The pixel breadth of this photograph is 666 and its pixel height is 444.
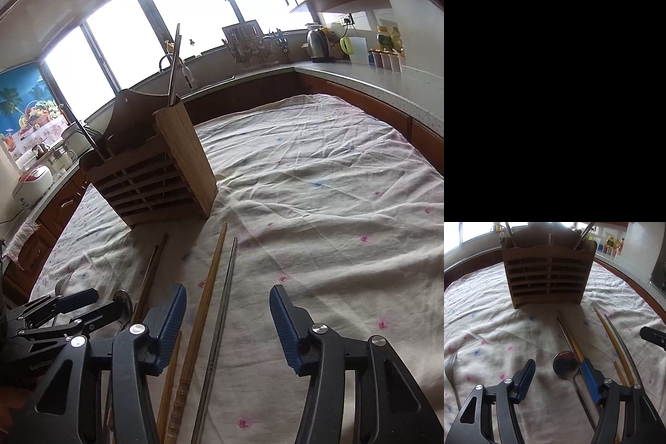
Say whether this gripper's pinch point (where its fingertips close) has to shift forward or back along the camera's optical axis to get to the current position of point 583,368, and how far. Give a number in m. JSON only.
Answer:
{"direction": "back", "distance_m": 0.025}

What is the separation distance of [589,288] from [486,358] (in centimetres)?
28.8

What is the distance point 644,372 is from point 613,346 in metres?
0.081

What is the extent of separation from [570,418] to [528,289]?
0.201m

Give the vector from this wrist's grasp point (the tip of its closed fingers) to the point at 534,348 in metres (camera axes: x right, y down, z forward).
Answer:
(-0.032, -0.014, 0.015)

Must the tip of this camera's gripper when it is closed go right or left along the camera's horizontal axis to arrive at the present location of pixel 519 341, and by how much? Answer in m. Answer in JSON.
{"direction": "left", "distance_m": 0.055}

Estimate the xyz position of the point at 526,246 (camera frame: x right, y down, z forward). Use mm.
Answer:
(-52, -158, 138)

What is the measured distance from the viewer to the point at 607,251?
2.357 feet

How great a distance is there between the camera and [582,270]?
0.157 metres

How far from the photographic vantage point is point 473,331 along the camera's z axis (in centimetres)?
15.1

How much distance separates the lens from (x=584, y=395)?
11.1cm

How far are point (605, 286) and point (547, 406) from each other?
1.154ft

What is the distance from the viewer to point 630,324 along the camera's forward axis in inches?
7.76

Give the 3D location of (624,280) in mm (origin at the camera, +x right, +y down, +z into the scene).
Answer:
(371, -283, 423)

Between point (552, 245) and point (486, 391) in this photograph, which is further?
point (552, 245)

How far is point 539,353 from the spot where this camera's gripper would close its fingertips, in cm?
2.8

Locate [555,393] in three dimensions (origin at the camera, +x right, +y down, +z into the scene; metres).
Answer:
(0.000, 0.072, 0.112)

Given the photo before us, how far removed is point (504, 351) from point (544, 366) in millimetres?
61

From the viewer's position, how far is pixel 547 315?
186mm

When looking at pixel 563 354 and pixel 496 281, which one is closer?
pixel 563 354

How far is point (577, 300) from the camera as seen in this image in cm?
21.3

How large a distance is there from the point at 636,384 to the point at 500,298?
275 millimetres

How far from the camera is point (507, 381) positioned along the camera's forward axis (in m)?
0.074

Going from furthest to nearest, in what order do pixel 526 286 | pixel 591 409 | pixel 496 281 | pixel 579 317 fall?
pixel 496 281
pixel 579 317
pixel 526 286
pixel 591 409

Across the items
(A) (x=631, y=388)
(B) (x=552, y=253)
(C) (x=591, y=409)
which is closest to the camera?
(A) (x=631, y=388)

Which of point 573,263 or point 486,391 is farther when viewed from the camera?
point 573,263

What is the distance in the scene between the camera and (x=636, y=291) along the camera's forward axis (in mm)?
373
